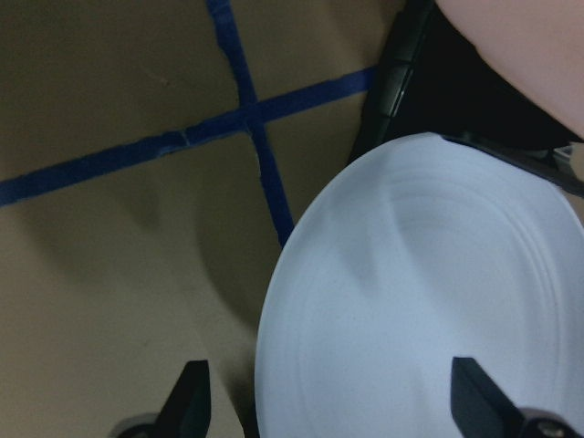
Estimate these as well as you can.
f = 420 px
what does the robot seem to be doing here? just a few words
picking up or placing a plate

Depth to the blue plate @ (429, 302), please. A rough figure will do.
About 22 centimeters.

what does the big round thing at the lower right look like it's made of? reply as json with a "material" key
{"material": "smooth plastic or ceramic"}

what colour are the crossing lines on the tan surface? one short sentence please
the crossing lines are dark blue.

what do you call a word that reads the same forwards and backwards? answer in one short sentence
it's called a palindrome.

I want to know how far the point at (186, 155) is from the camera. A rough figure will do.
About 19 centimeters.

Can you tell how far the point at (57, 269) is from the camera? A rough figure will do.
About 18 centimeters.

